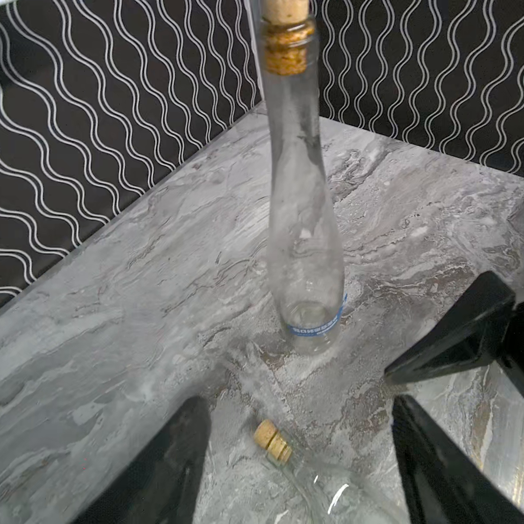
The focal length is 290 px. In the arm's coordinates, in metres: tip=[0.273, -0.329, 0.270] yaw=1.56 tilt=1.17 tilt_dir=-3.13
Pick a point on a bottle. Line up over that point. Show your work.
Bottle: at (336, 492)
Spot straight below the gripper: (321, 478)
Offset right in the picture ≈ 0.014 m
Offset up in the picture ≈ -0.010 m
Picture right, in the arm's axes = (cos(yaw), sin(yaw)) = (cos(1.56), sin(1.56)) = (0.011, 1.000)
Picture up, in the arm's axes = (-sin(yaw), cos(yaw)) = (-1.000, 0.011)
Move = offset right · picture right + offset up · picture up = 0.014 · (0.011, 1.000) + (-0.010) · (-1.000, 0.011) = (0.010, 0.014) m
Target = tip + move = (0.273, -0.329) + (0.010, 0.014) = (0.283, -0.315) m
Length of the move = √(0.010² + 0.014²) = 0.017 m
Lined up before moving (within 0.02 m)? 0.017 < 0.02, so yes
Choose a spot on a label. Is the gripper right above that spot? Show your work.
Label: at (304, 332)
Spot straight below the gripper: (321, 478)
Offset right in the picture ≈ -0.010 m
Offset up in the picture ≈ 0.110 m
Picture right, in the arm's axes = (cos(yaw), sin(yaw)) = (cos(1.56), sin(1.56)) = (0.011, 1.000)
Picture up, in the arm's axes = (-sin(yaw), cos(yaw)) = (-1.000, 0.011)
Move = offset right · picture right + offset up · picture up = -0.010 · (0.011, 1.000) + 0.110 · (-1.000, 0.011) = (-0.110, -0.009) m
Target = tip + move = (0.273, -0.329) + (-0.110, -0.009) = (0.163, -0.338) m
Length of the move = √((-0.110)² + (-0.009)²) = 0.110 m
Lined up (within 0.02 m)? 0.110 ≥ 0.02, so no
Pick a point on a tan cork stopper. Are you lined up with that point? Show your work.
Tan cork stopper: at (269, 439)
Spot straight below the gripper: (321, 478)
Offset right in the picture ≈ -0.050 m
Offset up in the picture ≈ 0.029 m
Picture right, in the arm's axes = (cos(yaw), sin(yaw)) = (cos(1.56), sin(1.56)) = (0.011, 1.000)
Picture up, in the arm's axes = (-sin(yaw), cos(yaw)) = (-1.000, 0.011)
Move = offset right · picture right + offset up · picture up = -0.050 · (0.011, 1.000) + 0.029 · (-1.000, 0.011) = (-0.030, -0.050) m
Target = tip + move = (0.273, -0.329) + (-0.030, -0.050) = (0.243, -0.379) m
Length of the move = √((-0.030)² + (-0.050)²) = 0.058 m
Lined up (within 0.02 m)? 0.058 ≥ 0.02, so no
